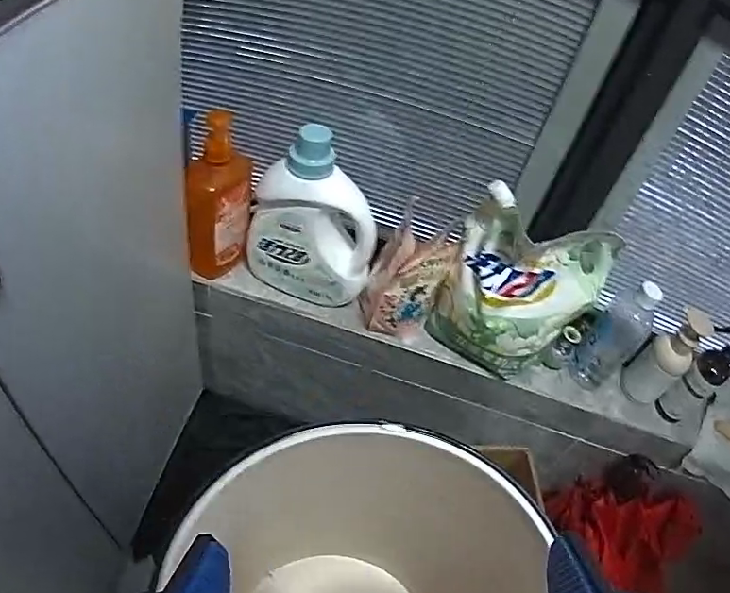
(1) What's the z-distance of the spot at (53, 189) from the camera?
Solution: 15.8 inches
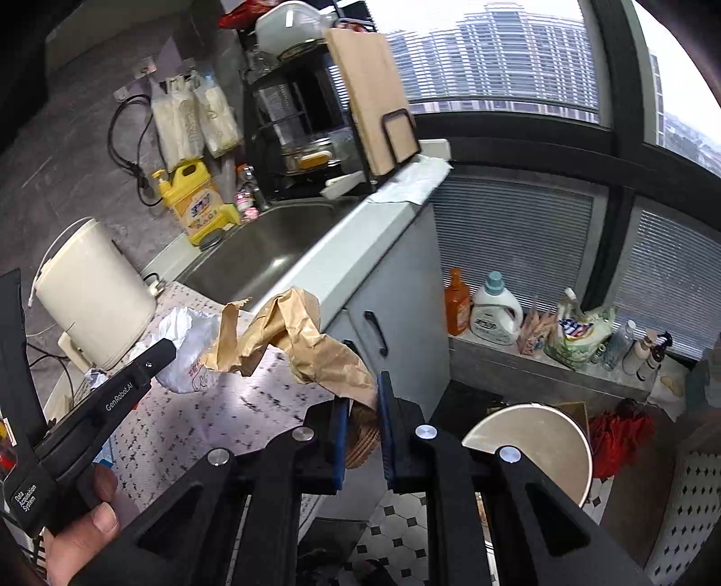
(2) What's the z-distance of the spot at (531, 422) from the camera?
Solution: 15.1 inches
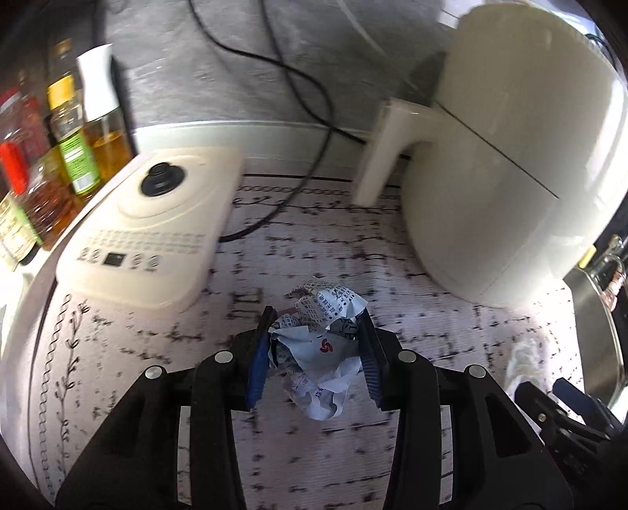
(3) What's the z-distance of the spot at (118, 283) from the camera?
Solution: 5.5 inches
